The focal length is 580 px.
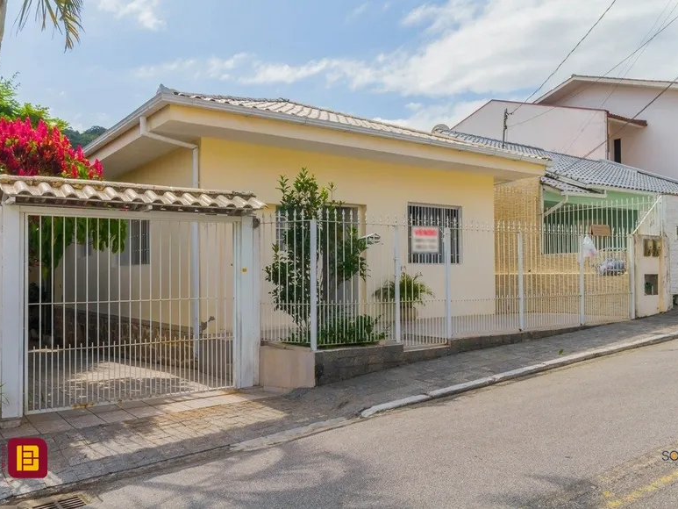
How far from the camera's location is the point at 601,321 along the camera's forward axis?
11.2 meters

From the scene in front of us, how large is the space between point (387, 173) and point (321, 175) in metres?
1.48

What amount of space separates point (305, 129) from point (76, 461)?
5775 mm

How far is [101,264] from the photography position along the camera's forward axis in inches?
502

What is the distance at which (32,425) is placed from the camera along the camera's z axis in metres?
6.11

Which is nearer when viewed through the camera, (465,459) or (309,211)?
(465,459)

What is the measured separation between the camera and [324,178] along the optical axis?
10.3 meters

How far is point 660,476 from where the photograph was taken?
409cm

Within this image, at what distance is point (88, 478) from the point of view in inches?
190

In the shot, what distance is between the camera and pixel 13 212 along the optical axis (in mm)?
6175

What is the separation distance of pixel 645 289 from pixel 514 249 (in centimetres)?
361

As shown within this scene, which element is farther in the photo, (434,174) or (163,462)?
(434,174)

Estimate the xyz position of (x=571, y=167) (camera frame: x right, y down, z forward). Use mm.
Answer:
(7019, -2636, 17435)

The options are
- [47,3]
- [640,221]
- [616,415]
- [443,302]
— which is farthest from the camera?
[640,221]

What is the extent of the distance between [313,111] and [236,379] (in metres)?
5.60

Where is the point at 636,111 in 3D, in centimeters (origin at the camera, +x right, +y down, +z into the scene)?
(1215, -582, 2351)

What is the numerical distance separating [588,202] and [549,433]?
11.4 metres

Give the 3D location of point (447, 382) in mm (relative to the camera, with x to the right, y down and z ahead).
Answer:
(1414, 1657, 7545)

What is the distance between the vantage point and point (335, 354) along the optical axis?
25.3 feet

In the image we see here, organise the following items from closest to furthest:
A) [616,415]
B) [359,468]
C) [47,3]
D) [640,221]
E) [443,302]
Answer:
[359,468] → [616,415] → [47,3] → [443,302] → [640,221]

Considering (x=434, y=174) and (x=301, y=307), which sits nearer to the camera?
(x=301, y=307)

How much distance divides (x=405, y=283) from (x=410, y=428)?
3.82 meters

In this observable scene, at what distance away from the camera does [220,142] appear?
915cm
